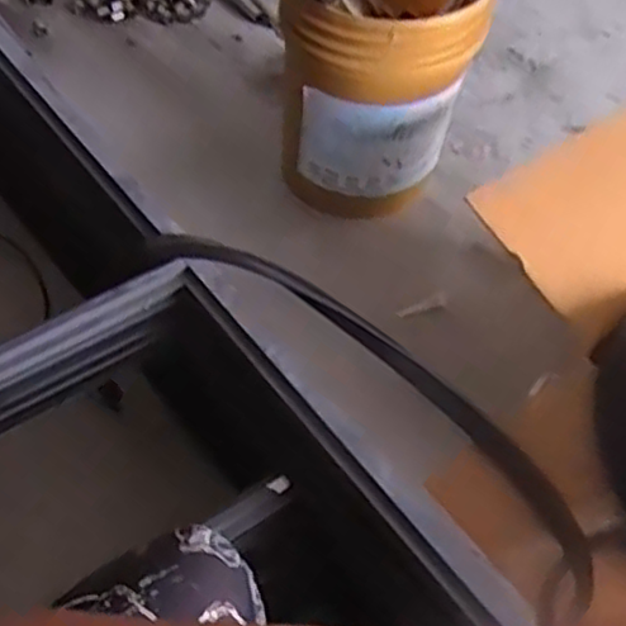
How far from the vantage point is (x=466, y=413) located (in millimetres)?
955

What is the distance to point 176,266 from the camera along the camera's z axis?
85.2cm

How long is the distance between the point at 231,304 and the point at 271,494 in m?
0.19

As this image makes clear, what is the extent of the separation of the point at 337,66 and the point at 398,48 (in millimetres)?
91

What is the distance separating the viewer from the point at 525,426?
1.03 metres

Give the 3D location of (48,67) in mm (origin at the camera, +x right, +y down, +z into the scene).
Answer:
(-543, -491, 1703)

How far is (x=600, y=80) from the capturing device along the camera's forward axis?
5.736 feet

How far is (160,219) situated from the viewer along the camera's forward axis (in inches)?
36.17

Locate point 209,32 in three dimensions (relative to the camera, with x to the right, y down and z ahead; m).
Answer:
(-0.225, -0.571, 1.797)

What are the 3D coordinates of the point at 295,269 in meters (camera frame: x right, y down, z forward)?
(-0.038, -0.073, 1.524)

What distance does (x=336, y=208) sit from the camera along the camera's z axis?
4.862 feet

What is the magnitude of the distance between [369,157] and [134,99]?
62.8 cm

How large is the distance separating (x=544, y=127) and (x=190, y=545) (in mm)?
1338

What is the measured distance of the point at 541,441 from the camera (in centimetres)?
99.9

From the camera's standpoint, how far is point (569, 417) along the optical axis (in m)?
0.98

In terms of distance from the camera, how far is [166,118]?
1.76 metres

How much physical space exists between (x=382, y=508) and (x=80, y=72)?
1336 mm
